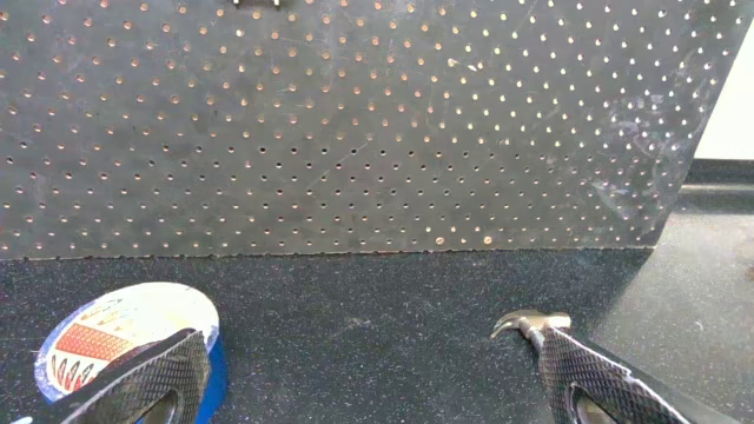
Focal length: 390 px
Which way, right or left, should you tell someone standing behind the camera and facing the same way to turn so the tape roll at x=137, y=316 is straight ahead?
left
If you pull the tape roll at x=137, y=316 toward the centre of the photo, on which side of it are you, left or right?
right
